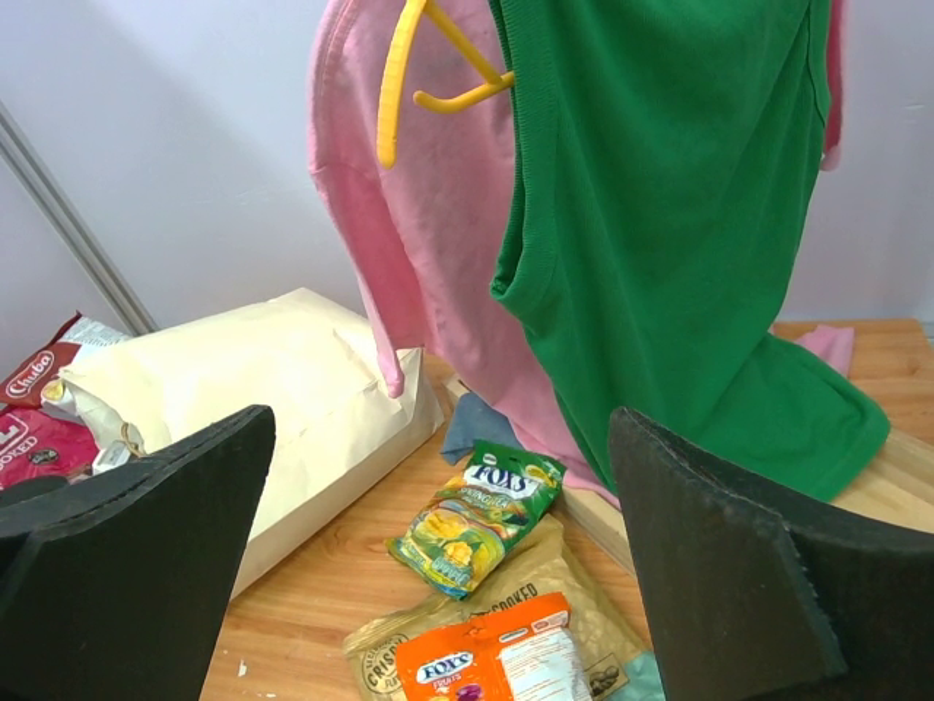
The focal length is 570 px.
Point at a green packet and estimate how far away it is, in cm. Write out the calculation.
Position in the image: (491, 504)
Edges: (422, 576), (533, 454)
Apparent size = sqrt((533 - 422)^2 + (576 - 454)^2) = 165 px
Real size: about 15.0 cm
Distance from the camera = focal length * real size / apparent size = 570 * 15.0 / 165 = 51.8 cm
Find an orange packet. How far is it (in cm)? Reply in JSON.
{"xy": [514, 653], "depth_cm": 40.2}
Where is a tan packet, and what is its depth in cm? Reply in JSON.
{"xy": [540, 568], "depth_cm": 46.5}
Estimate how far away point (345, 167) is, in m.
0.39
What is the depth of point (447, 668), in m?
0.41
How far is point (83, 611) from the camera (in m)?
0.08
